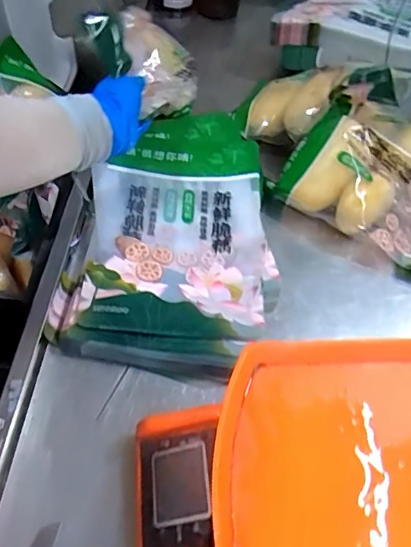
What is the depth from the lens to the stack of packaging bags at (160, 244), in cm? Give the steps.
Opposite edges: (180, 116), (180, 374)
Actual size across the view ≈ 32.2 cm
Size in pixels = 374 - 116 = 258 px
Focal length ≈ 530 px
Depth = focal length × actual size / size in pixels = 530 × 32.2 / 258 = 66.1 cm
